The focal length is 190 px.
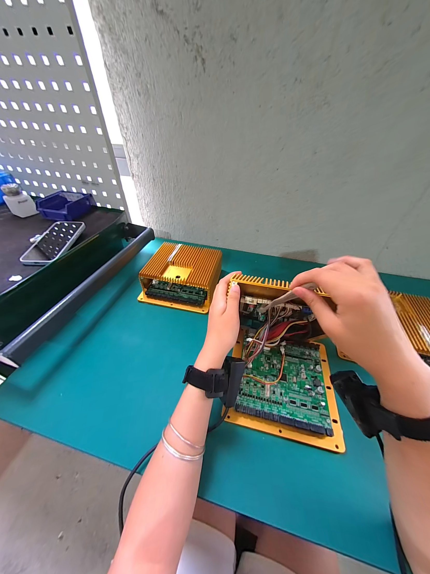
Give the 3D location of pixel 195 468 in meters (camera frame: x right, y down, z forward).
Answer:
(-0.025, 0.230, 0.245)

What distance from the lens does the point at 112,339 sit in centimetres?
43.7

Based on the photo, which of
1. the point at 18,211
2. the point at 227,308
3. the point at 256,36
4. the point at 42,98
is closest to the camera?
the point at 227,308

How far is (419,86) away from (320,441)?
2.148ft

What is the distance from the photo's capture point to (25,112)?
47.8 cm

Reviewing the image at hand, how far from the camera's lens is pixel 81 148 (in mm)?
505

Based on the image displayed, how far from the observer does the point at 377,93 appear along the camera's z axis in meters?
0.377

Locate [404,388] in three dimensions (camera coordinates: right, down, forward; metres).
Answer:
(0.169, 0.090, 0.172)

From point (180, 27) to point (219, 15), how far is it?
8.0cm

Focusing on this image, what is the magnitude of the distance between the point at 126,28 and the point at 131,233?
1.422ft

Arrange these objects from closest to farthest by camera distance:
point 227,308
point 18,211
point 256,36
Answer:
point 227,308, point 256,36, point 18,211

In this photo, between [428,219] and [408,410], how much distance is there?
0.572 metres

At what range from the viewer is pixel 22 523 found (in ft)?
2.270

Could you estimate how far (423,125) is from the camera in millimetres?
393

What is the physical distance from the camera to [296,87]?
0.398m

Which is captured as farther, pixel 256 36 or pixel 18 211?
pixel 18 211

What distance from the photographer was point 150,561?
0.618 feet

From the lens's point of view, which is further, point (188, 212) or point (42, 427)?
point (188, 212)

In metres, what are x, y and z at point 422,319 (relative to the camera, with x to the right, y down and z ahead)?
(0.418, 0.065, 0.388)

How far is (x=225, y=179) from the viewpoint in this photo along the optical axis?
0.545 metres

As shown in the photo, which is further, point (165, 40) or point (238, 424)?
point (165, 40)

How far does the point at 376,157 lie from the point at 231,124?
13.57 inches

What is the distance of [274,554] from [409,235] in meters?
0.796
